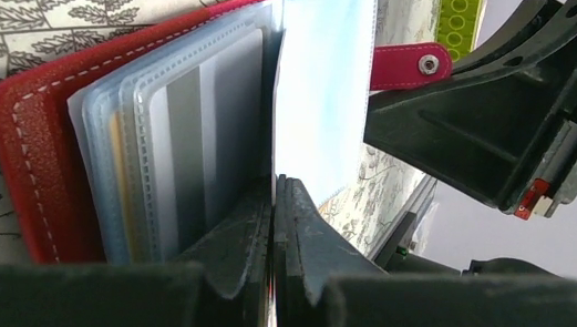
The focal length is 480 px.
[INFO] depth reading for the spot at pixel (554, 18): 21.5 cm
[INFO] the tan card @ (125, 191) / the spot at pixel (83, 14) distance: 3.4 cm
[INFO] camera distance difference the spot at pixel (525, 37) vs the spot at pixel (156, 173): 13.2 cm
